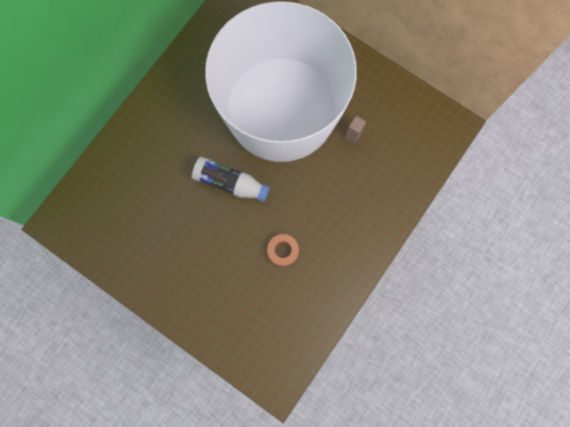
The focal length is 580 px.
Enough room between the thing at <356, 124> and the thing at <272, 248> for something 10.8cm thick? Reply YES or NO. YES
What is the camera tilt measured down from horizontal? Approximately 79°
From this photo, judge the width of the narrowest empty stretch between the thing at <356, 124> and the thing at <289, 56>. Approximately 2.3cm
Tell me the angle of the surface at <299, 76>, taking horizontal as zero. Approximately 0°
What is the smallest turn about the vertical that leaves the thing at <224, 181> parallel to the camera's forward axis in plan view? Approximately 69°
